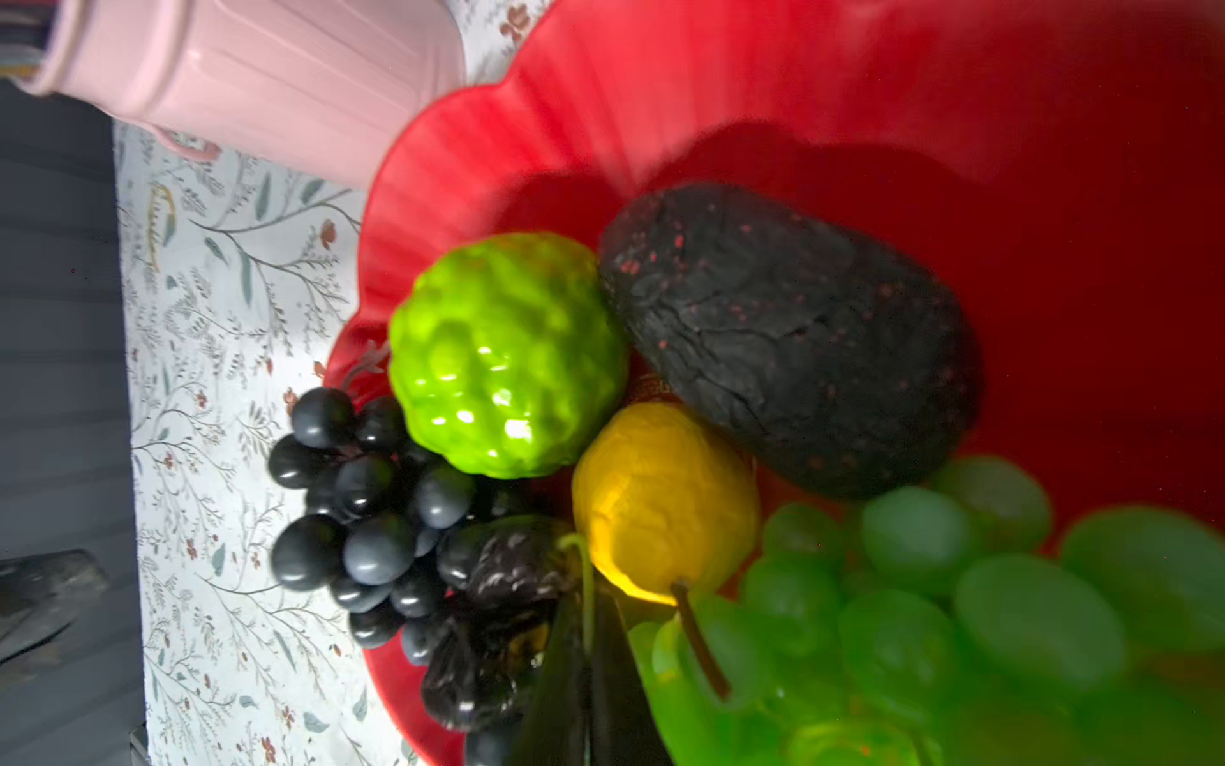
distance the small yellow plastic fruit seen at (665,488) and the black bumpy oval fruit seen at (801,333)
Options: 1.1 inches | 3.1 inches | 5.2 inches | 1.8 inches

1.8 inches

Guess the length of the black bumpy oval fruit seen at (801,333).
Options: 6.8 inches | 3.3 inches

3.3 inches

